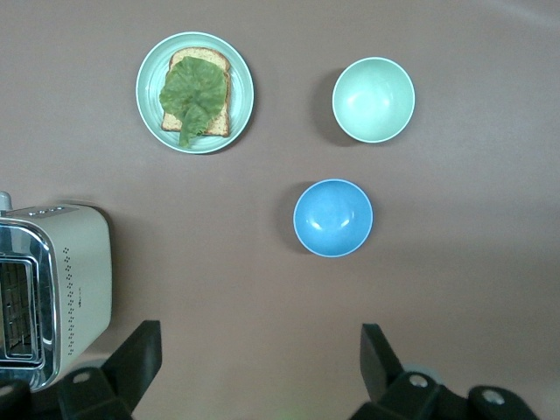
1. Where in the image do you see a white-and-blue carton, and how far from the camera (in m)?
This image doesn't seem to have a white-and-blue carton in it.
2. At which pixel can you see the blue bowl, and how far away, in m?
(332, 219), 0.621 meters
